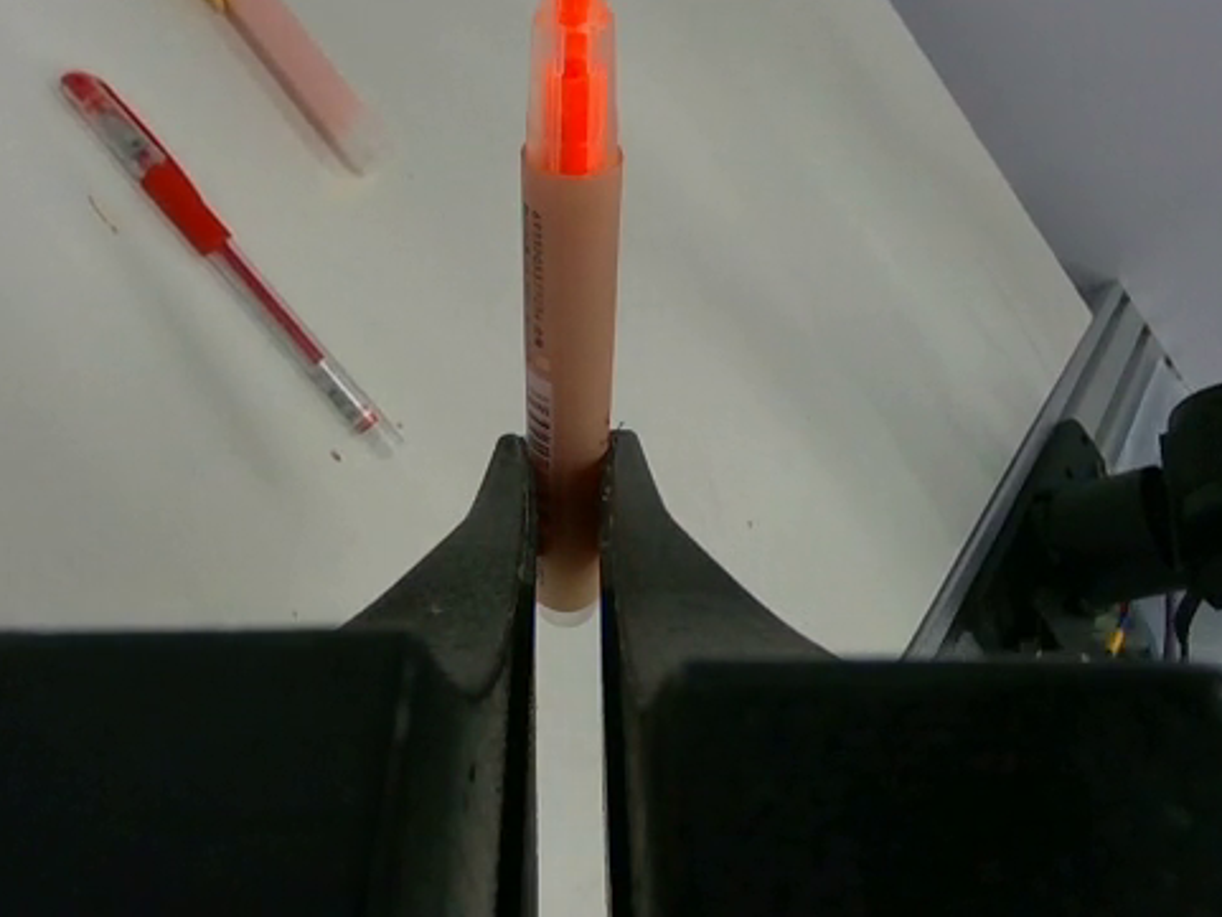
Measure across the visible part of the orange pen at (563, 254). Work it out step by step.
Actual size ≈ 1.0 cm
Opposite edges: (524, 254), (616, 254)
Apparent size = 616 − 524 = 92 px
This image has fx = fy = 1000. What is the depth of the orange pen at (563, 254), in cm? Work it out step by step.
Distance from the camera = focal length × actual size / apparent size = 1000 × 1.0 / 92 = 10.9 cm
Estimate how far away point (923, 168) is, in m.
0.629
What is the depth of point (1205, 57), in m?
0.662
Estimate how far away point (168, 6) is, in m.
0.330
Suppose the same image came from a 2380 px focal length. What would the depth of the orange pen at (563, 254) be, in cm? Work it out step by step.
Distance from the camera = focal length × actual size / apparent size = 2380 × 1.0 / 92 = 25.9 cm
